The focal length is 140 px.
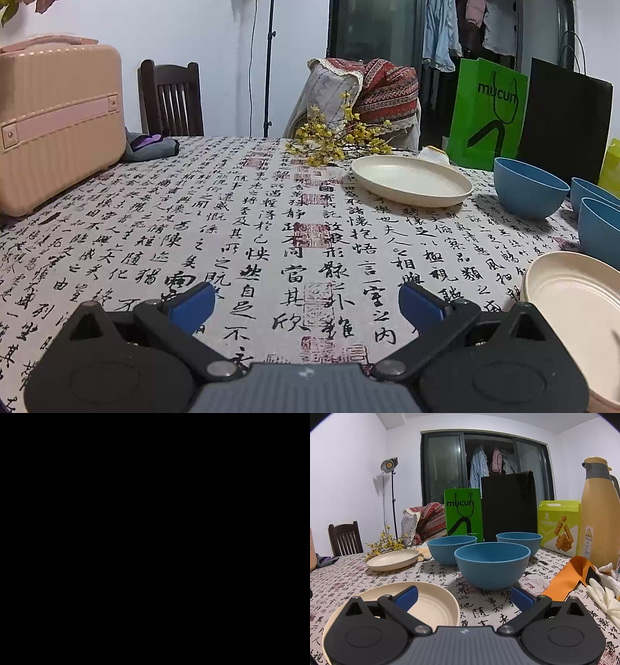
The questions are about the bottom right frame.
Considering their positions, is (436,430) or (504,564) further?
(436,430)

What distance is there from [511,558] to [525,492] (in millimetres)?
386

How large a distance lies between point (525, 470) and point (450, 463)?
1347 millimetres

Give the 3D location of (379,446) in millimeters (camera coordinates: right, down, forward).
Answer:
(-1277, -1563, 1388)

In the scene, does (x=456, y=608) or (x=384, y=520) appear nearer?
(x=456, y=608)

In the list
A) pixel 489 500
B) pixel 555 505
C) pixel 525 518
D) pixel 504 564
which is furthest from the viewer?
pixel 489 500

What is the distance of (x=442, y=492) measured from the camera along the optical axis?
6.864ft

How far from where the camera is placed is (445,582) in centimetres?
32.5

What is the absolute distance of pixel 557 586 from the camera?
0.790 ft

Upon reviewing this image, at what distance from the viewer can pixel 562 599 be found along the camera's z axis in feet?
0.66

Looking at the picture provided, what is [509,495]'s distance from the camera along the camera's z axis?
59.4cm

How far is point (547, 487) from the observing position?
229.2cm

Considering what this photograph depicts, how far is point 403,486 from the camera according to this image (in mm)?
1773

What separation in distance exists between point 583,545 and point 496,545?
0.25 metres

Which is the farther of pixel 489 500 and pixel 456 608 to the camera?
pixel 489 500

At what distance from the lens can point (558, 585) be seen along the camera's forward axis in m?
0.24

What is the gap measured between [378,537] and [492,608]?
6.333 ft

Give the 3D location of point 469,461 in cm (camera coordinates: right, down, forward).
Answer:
(7.3, -186.7, 254.1)

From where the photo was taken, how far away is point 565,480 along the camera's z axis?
2.14 meters

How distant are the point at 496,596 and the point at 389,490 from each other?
2035mm

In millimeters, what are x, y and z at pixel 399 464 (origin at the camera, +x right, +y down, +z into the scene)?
(-991, -1315, 1688)

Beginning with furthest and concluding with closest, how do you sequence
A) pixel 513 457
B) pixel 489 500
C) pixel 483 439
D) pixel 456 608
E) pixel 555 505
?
1. pixel 513 457
2. pixel 483 439
3. pixel 489 500
4. pixel 555 505
5. pixel 456 608

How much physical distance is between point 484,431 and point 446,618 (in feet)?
8.94
